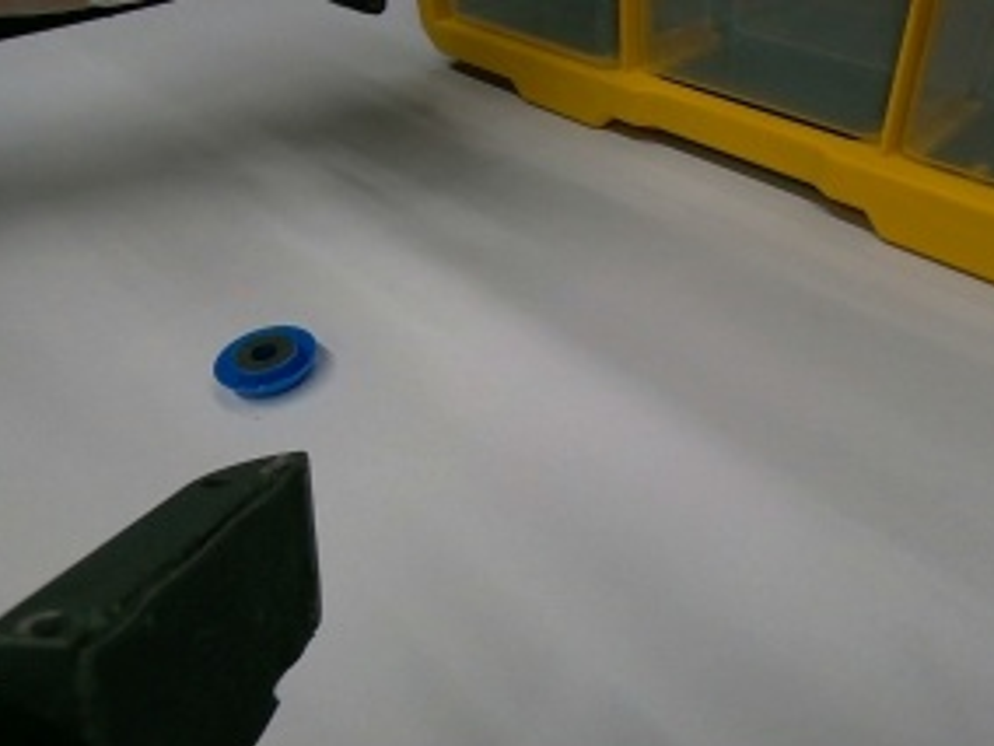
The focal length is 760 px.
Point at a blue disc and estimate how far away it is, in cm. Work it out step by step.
Position in the image: (267, 362)
Edge pixels: (222, 384), (313, 338)
Apparent span = √((313 − 222)² + (384 − 338)²) = 102 px
Actual span ≈ 2.8 cm
Distance from the camera = focal length × actual span ÷ apparent span = 760 × 2.8 ÷ 102 = 20.9 cm
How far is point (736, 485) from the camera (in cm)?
19.0
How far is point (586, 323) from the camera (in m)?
0.24
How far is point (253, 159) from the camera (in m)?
0.33
